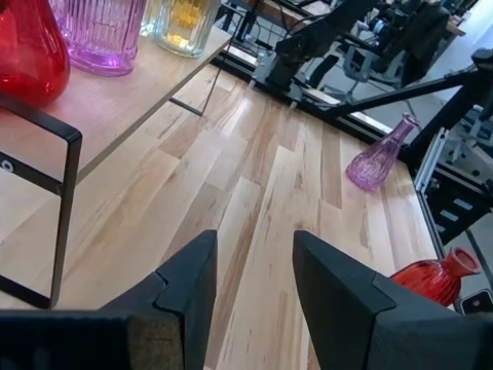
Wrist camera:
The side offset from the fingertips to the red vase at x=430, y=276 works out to 230 millimeters right.
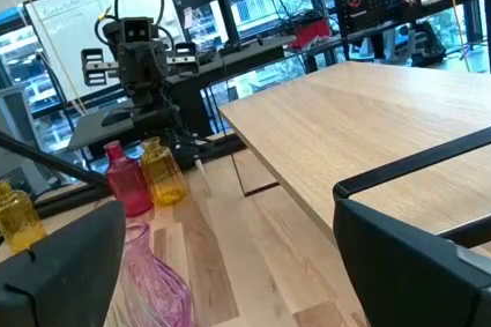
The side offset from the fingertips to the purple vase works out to 54 millimeters left.
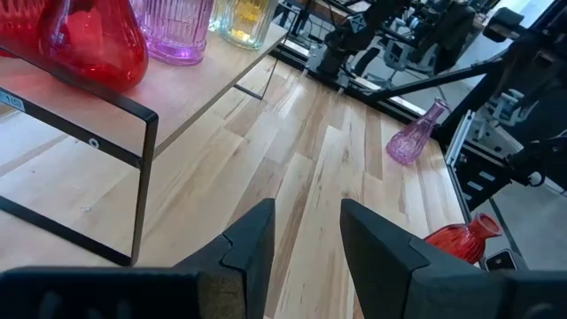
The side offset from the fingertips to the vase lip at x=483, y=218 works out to 254 millimeters right.
